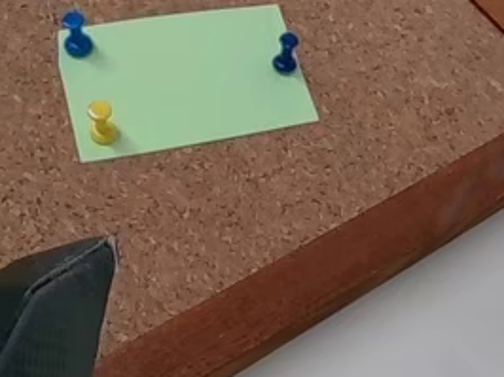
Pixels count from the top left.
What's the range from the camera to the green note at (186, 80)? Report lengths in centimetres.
23.5 cm
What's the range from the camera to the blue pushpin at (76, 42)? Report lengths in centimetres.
23.0 cm
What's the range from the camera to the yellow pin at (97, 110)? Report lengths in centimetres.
20.8 cm
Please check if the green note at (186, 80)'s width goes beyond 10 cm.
no
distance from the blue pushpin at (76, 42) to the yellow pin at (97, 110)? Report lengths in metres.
0.034 m
